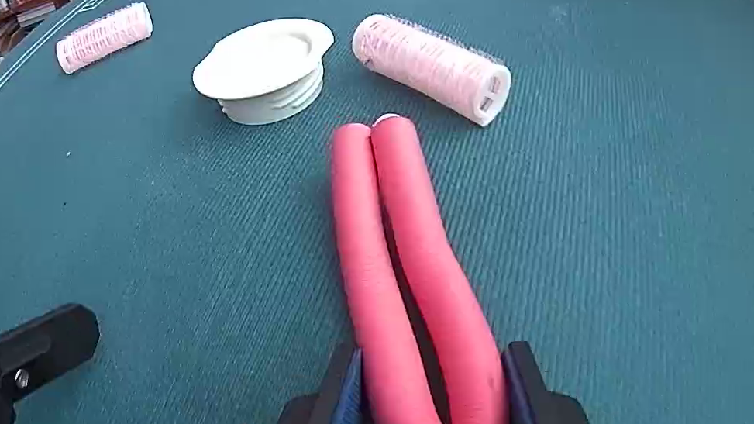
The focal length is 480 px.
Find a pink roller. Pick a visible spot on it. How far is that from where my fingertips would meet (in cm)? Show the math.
Where the fingertips would meet: pixel (433, 367), depth ≈ 12.9 cm
Pink roller: pixel (377, 165), depth ≈ 15.1 cm
Forward = object depth − fingertip depth = 15.1 − 12.9 = 2.2 cm
Right of the fingertips ≈ -1.8 cm
Down from the fingertips ≈ -5.9 cm
Straight-line distance = √(forward² + right² + down²) = √(2.2² + (-1.8)² + (-5.9)²) = 6.5 cm
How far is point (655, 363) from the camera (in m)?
0.124
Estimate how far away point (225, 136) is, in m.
0.195
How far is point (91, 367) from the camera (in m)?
0.127
